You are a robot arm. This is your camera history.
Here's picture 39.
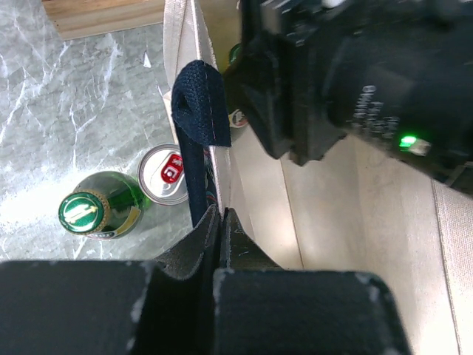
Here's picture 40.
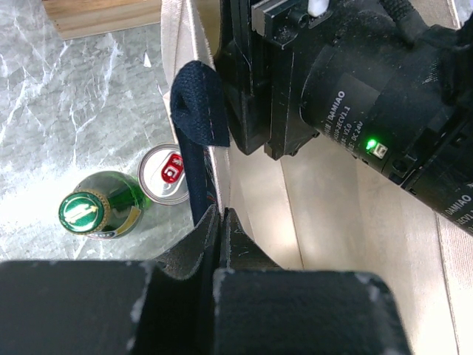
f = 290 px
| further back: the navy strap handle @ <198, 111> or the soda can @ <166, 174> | soda can |
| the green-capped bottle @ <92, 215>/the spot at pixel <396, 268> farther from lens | spot at pixel <396, 268> |
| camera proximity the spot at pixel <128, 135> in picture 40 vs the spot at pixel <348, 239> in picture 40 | spot at pixel <348, 239> in picture 40 |
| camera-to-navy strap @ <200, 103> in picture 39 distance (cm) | 12.8 |
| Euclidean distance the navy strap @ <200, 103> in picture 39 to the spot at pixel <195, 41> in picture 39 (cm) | 3.1 |
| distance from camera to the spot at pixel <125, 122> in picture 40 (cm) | 36.0 |
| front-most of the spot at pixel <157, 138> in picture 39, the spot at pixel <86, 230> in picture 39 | spot at pixel <86, 230> in picture 39 |
